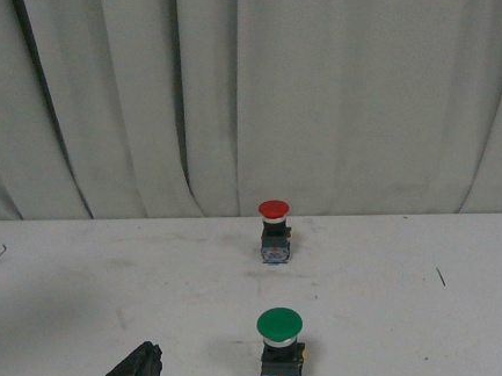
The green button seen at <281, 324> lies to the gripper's left.
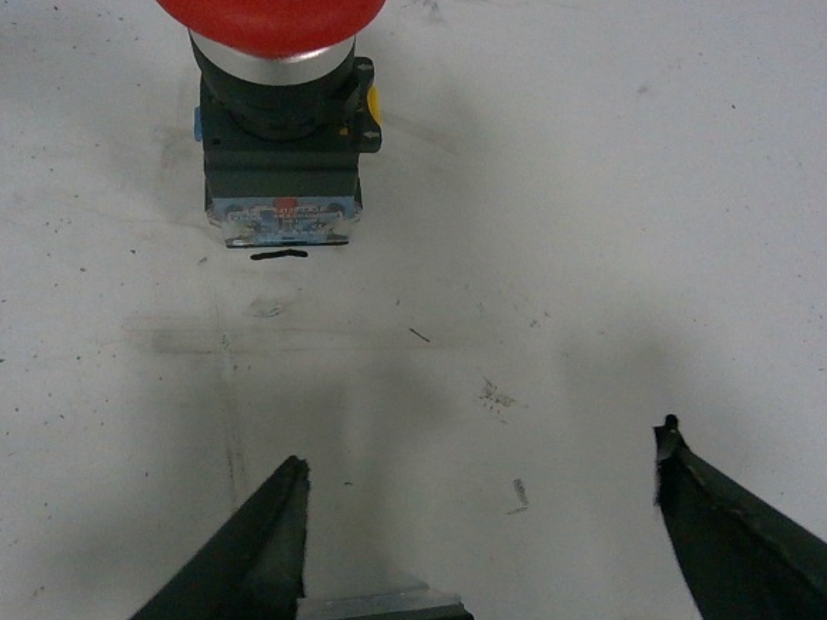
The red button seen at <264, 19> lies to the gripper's left.
